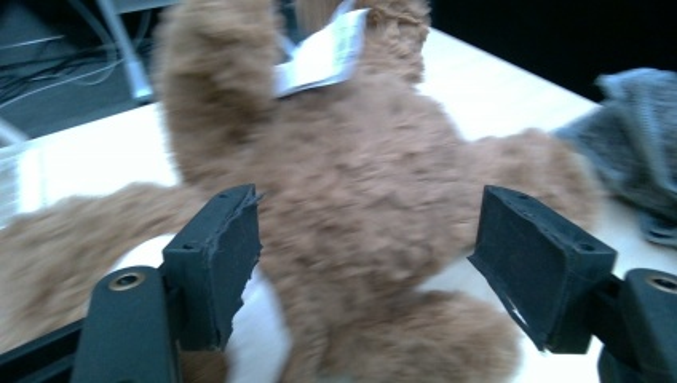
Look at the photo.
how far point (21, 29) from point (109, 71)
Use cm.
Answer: around 56.4 centimetres
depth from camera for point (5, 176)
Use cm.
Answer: around 29.1 centimetres
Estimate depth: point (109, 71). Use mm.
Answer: around 1746 millimetres
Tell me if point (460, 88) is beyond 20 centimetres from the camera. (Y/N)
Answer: Y
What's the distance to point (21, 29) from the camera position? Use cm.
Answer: around 181.8 centimetres
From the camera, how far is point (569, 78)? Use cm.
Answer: around 54.7 centimetres
